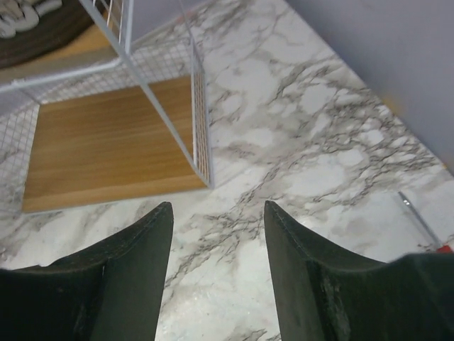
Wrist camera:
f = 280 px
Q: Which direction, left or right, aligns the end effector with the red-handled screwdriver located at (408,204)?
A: right
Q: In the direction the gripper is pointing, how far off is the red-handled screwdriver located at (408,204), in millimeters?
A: 105 mm
